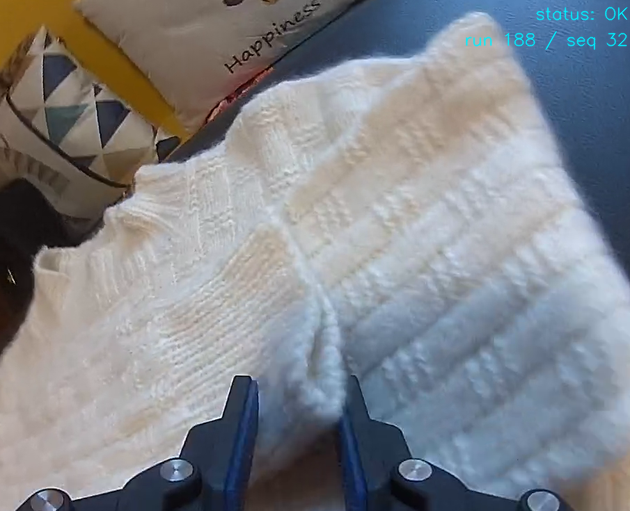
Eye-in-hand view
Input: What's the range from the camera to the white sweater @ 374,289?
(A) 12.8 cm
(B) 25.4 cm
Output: A
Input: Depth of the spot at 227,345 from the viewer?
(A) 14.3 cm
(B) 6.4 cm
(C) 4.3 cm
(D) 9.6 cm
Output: A
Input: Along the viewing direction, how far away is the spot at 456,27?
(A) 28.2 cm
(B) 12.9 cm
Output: B
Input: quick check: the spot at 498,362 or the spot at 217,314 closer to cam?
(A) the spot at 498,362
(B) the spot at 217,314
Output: A
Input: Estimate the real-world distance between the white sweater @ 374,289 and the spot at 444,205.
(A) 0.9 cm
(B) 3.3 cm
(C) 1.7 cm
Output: B
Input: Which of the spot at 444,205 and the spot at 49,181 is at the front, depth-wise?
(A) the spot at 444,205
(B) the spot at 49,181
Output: A
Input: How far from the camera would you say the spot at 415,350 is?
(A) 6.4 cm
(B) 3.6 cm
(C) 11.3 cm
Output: C
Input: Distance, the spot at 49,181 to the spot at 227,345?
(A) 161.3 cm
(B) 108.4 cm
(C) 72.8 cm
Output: C
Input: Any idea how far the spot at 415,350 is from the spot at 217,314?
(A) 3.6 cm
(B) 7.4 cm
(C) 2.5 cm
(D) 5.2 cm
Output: B
